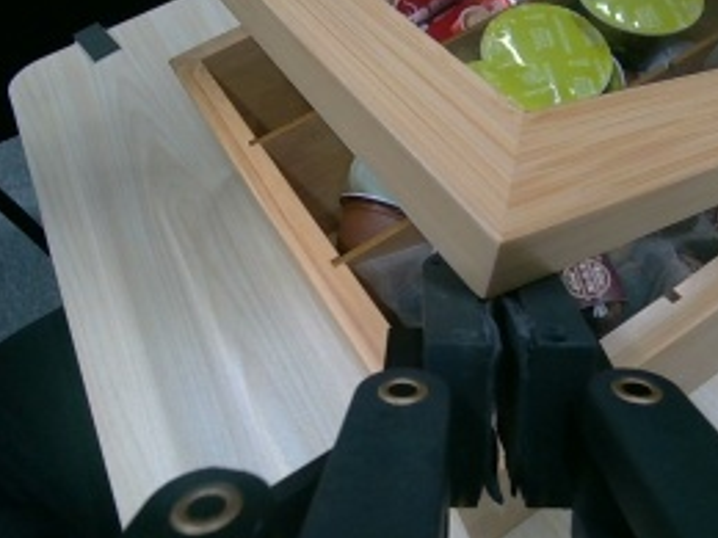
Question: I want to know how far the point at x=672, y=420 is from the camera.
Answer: I'd estimate 6.1 centimeters.

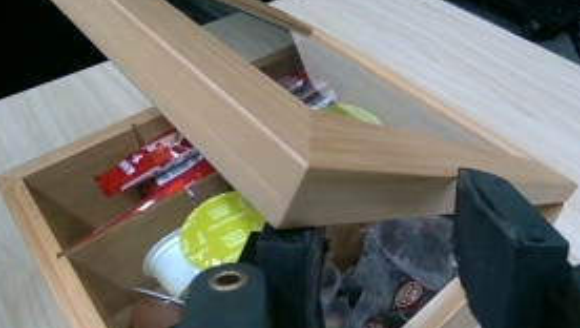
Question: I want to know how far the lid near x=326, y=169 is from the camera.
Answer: I'd estimate 7.7 centimeters.

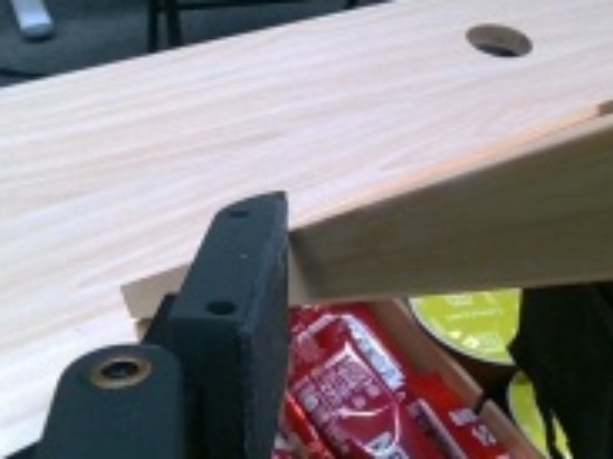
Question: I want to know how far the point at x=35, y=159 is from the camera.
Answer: I'd estimate 40.7 centimeters.

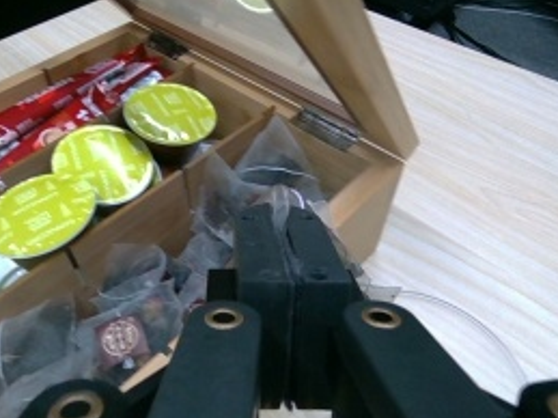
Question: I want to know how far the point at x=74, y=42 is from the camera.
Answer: I'd estimate 45.8 centimeters.

